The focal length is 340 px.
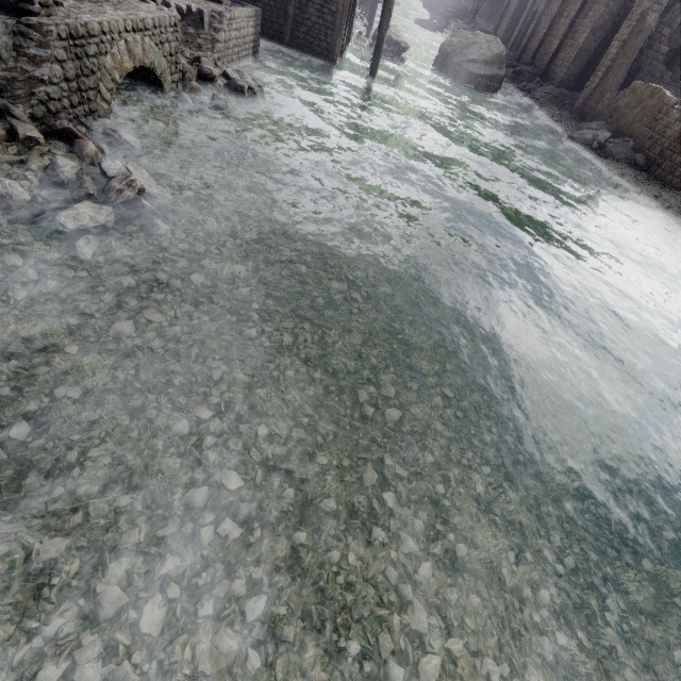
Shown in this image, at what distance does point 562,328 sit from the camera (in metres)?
8.12

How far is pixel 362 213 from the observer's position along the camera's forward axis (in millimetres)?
8922

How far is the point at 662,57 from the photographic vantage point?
81.9 ft

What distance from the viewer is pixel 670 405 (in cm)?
721

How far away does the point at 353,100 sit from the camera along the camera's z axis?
16531mm

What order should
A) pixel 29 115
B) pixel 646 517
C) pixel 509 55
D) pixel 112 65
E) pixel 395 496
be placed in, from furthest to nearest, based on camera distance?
pixel 509 55 → pixel 112 65 → pixel 29 115 → pixel 646 517 → pixel 395 496

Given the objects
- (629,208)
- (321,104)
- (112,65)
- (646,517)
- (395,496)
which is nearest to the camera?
(395,496)

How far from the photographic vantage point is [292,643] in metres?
2.99

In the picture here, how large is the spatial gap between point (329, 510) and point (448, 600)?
60.2 inches

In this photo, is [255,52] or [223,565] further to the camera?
[255,52]

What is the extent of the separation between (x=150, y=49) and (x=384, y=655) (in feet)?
39.5

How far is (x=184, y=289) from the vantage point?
519cm

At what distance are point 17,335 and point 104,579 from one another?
2891 millimetres

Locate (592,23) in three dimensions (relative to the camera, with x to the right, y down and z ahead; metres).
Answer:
(20.22, -25.44, 27.36)

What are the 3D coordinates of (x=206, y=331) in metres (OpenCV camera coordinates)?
(-1.90, -0.13, 4.85)

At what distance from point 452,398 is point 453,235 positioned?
238 inches

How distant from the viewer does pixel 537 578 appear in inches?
159

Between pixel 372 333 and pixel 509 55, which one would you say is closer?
pixel 372 333

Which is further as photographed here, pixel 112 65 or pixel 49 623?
pixel 112 65

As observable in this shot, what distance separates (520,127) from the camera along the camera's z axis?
22.6 metres

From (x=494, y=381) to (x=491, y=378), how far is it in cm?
8

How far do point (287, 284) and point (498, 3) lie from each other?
3916 inches

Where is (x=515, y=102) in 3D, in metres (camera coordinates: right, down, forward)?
(15.21, -20.66, 29.58)
